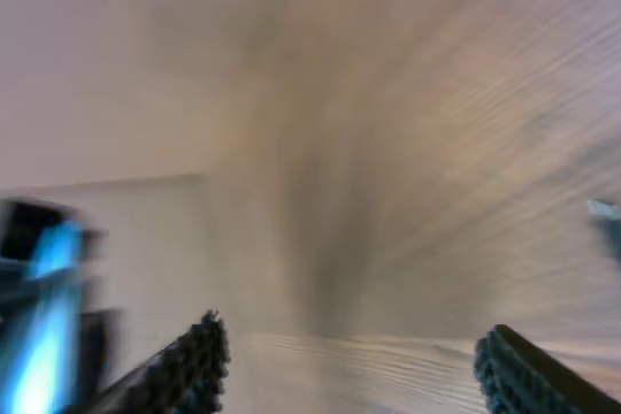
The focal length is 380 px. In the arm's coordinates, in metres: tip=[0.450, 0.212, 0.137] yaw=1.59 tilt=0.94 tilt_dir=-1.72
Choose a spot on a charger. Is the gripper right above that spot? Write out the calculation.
Charger: at (608, 213)
Going straight down, the gripper lands at: (609, 226)
Gap right in the picture ~ -0.002 m
Gap up in the picture ~ 0.006 m
Picture right, in the arm's axes = (cos(yaw), sin(yaw)) = (cos(1.59), sin(1.59)) = (-0.019, 1.000)
Picture up, in the arm's axes = (-sin(yaw), cos(yaw)) = (-1.000, -0.019)
Move = gap right * picture right + gap up * picture up = -0.002 * (-0.019, 1.000) + 0.006 * (-1.000, -0.019) = (-0.006, -0.002) m
New position = tip + move = (0.450, 0.212) + (-0.006, -0.002) = (0.444, 0.210) m
Distance to move = sqrt((-0.006)**2 + (-0.002)**2) = 0.006 m
Lined up (within 0.02 m)? 0.006 < 0.02, so yes
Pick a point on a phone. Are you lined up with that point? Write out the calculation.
Phone: at (45, 322)
Going straight down, the gripper lands at: (609, 226)
Gap right in the picture ~ -0.135 m
Gap up in the picture ~ -0.038 m
Picture right, in the arm's axes = (cos(yaw), sin(yaw)) = (cos(1.59), sin(1.59)) = (-0.019, 1.000)
Picture up, in the arm's axes = (-sin(yaw), cos(yaw)) = (-1.000, -0.019)
Move = gap right * picture right + gap up * picture up = -0.135 * (-0.019, 1.000) + (-0.038) * (-1.000, -0.019) = (0.041, -0.134) m
New position = tip + move = (0.450, 0.212) + (0.041, -0.134) = (0.491, 0.078) m
Distance to move = sqrt(0.041**2 + (-0.134)**2) = 0.140 m
Lined up (within 0.02 m)? 0.140 >= 0.02, so no
